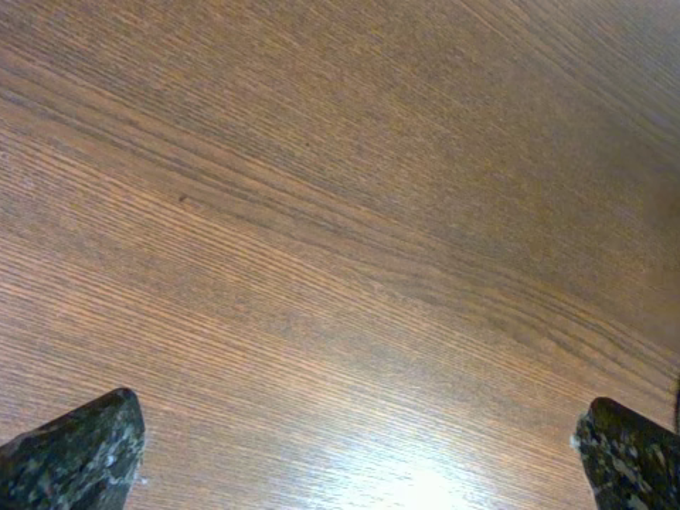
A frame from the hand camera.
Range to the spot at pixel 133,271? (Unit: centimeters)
About 22.8 cm
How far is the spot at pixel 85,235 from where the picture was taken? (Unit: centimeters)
About 22.2 cm
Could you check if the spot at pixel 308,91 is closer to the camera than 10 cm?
No
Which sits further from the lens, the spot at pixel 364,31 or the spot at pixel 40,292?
The spot at pixel 364,31
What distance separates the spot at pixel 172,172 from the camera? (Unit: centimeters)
About 23.1 cm
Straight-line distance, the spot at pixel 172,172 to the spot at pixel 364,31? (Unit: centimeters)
About 12.9 cm
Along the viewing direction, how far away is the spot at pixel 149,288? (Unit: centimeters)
About 23.1 cm
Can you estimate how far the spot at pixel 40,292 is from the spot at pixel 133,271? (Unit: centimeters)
About 4.0 cm
